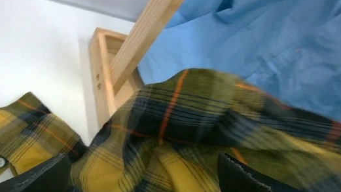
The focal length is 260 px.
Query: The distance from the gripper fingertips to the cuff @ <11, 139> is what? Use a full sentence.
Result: The cuff @ <11, 139> lies roughly 9.5 in from the fingertips.
